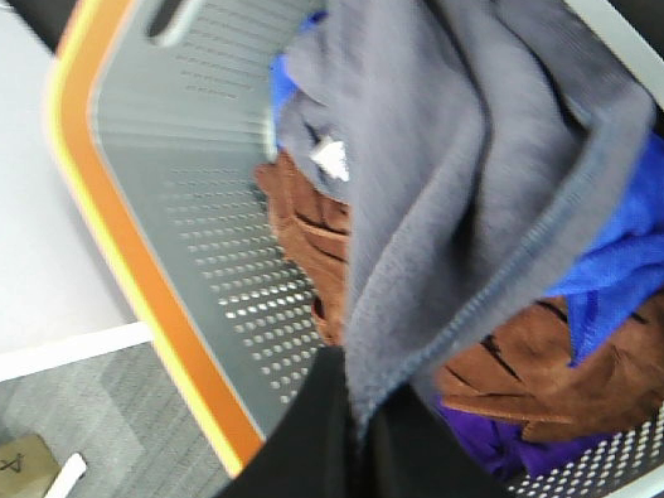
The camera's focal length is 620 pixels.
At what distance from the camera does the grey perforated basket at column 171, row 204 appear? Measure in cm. 42.8
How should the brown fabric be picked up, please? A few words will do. Pinch a fold and lift gently.
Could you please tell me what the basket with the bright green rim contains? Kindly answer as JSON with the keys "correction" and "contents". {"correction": "The basket's rim is orange, not green.", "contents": "pieces of cloth or clothing"}
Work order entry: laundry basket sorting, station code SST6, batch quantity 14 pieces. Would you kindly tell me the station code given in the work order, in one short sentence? The station code in the work order is SST6.
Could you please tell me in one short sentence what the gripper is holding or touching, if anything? The gripper is holding a piece of grey cloth.
